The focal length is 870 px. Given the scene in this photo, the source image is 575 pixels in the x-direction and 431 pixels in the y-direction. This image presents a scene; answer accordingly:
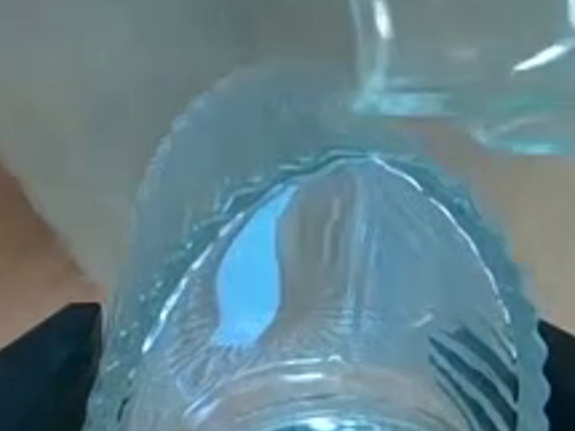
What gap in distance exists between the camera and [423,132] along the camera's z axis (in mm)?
177

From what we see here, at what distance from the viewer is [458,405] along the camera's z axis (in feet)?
0.29

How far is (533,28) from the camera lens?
7.32 inches

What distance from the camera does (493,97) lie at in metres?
0.18

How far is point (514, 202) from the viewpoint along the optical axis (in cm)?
19.1

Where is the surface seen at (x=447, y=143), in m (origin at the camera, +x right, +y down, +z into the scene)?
(0.032, -0.015, 0.181)

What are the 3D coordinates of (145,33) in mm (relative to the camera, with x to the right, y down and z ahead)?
(-25, -32, 149)

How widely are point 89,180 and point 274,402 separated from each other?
0.07 m

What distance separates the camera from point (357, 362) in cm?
8.9

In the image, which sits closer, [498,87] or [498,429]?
[498,429]

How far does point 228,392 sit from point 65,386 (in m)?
0.02

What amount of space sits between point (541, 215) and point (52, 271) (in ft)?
0.36

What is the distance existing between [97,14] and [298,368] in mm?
82

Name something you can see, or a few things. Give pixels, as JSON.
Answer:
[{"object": "ribbed glass", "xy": [308, 405]}]

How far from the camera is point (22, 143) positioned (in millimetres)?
143

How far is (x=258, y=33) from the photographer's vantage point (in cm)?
15.8
